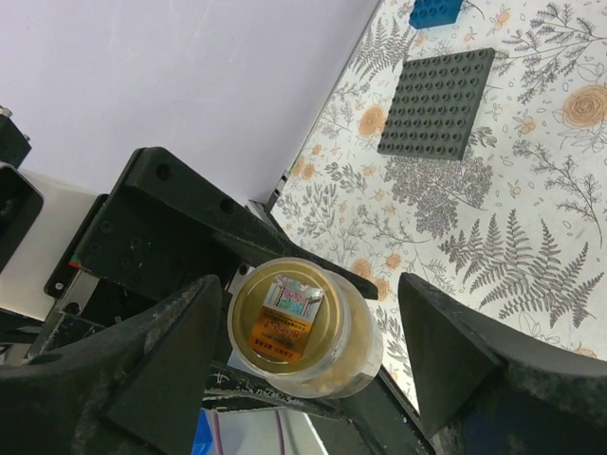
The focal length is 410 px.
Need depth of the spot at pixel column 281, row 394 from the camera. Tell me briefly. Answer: Close to 173mm.
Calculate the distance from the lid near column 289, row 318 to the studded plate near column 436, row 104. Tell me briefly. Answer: roughly 429mm
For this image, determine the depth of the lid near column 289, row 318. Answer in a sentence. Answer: I'd say 132mm.
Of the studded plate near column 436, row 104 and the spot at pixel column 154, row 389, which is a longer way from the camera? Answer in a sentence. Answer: The more distant is the studded plate near column 436, row 104.
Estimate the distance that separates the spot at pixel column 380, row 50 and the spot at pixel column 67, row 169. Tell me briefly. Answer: About 516mm.
